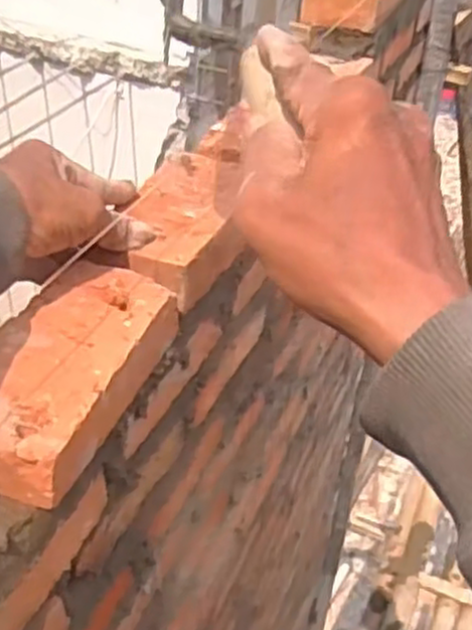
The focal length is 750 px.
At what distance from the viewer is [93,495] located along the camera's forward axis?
0.439 metres

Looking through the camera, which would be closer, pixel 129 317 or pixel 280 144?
pixel 280 144

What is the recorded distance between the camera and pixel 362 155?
0.906ft

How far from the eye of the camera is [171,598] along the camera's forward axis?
0.660m

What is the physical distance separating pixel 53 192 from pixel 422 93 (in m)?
0.817

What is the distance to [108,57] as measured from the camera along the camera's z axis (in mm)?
2512

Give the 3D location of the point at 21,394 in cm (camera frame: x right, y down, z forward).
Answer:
(-11.1, 4.1, 39.2)

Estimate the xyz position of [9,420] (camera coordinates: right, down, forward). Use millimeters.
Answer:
(-114, 53, 379)

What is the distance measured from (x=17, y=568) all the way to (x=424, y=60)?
36.89 inches

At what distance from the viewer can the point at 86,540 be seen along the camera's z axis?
0.450 metres

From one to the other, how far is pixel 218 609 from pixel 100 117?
2090 millimetres

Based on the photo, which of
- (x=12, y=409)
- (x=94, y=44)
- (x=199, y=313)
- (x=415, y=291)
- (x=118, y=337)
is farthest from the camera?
(x=94, y=44)

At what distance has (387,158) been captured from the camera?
276 mm

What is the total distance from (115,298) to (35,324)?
50 mm

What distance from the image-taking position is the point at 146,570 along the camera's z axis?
1.887 feet

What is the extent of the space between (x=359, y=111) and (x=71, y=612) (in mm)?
348

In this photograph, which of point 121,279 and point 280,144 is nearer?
point 280,144

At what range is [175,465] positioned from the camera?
0.570m

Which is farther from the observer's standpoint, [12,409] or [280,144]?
[12,409]

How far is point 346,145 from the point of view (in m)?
0.278

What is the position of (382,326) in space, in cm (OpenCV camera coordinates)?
(5.2, 0.4, 26.5)

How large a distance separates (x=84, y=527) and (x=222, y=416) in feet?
0.778

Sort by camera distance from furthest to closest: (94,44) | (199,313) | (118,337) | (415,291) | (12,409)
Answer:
(94,44) > (199,313) > (118,337) > (12,409) > (415,291)
